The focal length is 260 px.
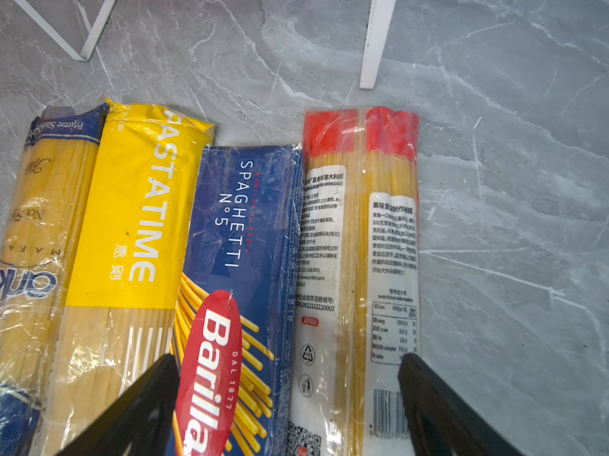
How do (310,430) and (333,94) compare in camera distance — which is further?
(333,94)

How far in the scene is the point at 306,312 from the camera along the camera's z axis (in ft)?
0.528

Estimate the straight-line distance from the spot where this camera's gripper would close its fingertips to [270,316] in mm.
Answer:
53

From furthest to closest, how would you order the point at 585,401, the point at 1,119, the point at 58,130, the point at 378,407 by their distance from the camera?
1. the point at 1,119
2. the point at 58,130
3. the point at 585,401
4. the point at 378,407

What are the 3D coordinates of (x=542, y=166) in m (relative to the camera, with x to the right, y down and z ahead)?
(0.178, -0.044, 0.200)

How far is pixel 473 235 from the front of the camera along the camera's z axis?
7.49 inches

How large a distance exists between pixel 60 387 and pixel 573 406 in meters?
0.305

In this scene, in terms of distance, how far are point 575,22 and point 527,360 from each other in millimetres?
269

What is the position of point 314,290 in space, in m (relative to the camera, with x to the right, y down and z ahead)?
(0.006, 0.036, 0.161)

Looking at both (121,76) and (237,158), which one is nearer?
(237,158)

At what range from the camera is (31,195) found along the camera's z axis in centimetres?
17.5

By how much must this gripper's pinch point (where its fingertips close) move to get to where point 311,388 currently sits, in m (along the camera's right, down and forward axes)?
(0.010, 0.037, 0.052)

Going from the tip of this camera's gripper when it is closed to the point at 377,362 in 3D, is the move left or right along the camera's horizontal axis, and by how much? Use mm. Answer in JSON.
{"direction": "right", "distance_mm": 45}

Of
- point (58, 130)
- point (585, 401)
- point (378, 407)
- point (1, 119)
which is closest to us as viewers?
point (378, 407)

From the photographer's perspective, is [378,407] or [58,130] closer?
[378,407]

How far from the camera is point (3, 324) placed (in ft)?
0.511

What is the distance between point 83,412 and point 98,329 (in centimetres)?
4.1

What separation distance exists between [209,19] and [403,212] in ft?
0.859

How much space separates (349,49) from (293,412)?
10.68 inches

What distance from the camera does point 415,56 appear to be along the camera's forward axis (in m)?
0.229

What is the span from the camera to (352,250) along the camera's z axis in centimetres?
16.0

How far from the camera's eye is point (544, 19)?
0.232m

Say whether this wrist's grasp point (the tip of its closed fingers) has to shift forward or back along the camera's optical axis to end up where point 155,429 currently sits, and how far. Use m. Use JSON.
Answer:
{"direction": "back", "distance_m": 0.017}

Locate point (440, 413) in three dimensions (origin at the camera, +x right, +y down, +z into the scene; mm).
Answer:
(38, 49, 76)

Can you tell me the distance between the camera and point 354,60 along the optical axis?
23.1 cm

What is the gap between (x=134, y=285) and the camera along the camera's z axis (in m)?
0.161

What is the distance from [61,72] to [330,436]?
1.240 feet
